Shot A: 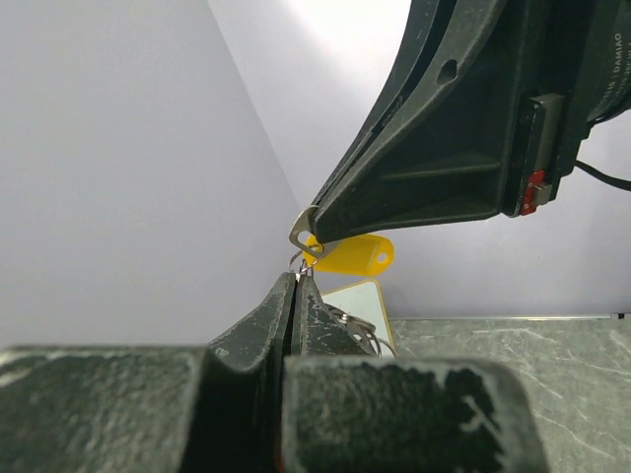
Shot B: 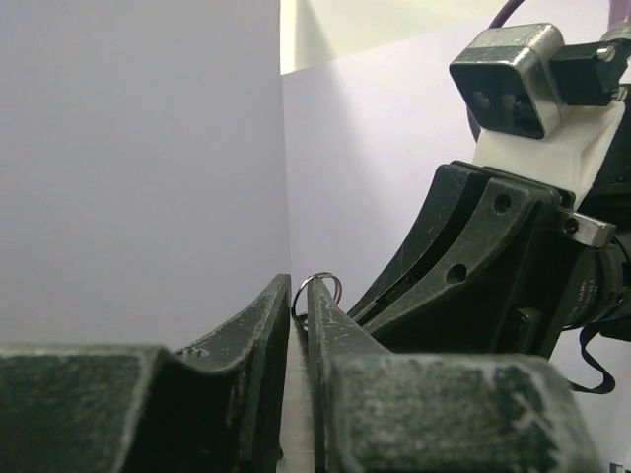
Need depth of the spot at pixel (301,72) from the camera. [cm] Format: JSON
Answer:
{"value_cm": 104.1}
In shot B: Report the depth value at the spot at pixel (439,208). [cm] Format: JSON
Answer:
{"value_cm": 17.8}
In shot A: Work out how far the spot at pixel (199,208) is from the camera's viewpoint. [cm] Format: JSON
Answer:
{"value_cm": 82.1}
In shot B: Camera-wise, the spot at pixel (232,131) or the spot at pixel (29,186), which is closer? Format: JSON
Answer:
{"value": "spot at pixel (29,186)"}
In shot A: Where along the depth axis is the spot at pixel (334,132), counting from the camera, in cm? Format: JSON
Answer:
{"value_cm": 86.0}
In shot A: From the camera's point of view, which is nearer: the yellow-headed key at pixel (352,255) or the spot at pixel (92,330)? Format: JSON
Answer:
{"value": "yellow-headed key at pixel (352,255)"}
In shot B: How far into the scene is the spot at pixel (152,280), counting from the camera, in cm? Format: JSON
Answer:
{"value_cm": 77.4}
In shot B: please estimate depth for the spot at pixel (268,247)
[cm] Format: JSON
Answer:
{"value_cm": 102.4}
